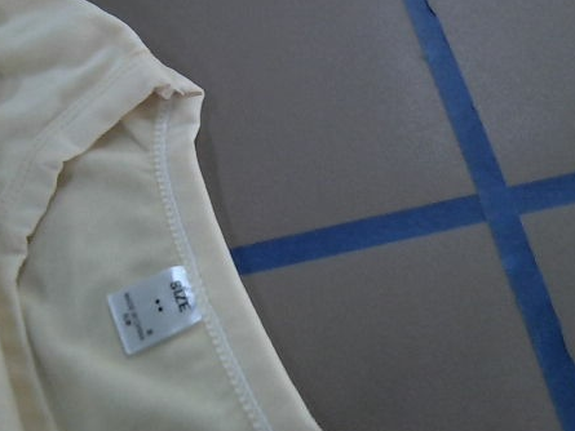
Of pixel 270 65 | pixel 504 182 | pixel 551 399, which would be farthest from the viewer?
pixel 270 65

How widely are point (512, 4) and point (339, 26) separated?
0.064 m

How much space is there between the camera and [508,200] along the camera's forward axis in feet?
0.630

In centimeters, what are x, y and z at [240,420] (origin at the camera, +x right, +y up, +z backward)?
(-1.3, -5.9, -17.4)

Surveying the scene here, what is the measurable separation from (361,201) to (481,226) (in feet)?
0.126

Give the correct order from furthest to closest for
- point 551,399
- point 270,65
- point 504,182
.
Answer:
1. point 270,65
2. point 504,182
3. point 551,399

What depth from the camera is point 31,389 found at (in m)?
0.186

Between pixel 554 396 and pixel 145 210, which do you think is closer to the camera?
pixel 554 396

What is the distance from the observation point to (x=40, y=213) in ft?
0.685

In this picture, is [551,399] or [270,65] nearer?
[551,399]

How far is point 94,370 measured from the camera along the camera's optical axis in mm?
186

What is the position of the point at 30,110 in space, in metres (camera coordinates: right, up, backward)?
(-0.098, 0.040, -0.224)

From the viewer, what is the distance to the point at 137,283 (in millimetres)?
193

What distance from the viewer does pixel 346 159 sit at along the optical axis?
0.203 meters

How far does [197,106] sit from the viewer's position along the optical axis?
0.218 m

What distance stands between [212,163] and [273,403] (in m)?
0.084

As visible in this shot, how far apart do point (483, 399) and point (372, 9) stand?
143 millimetres

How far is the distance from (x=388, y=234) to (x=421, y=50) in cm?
7.2

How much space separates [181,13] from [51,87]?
58 millimetres

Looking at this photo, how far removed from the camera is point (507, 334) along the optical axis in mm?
177

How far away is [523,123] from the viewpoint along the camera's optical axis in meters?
0.202

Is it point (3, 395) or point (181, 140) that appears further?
point (181, 140)

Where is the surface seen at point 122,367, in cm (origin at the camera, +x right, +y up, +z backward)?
(-5.1, -4.7, -18.5)
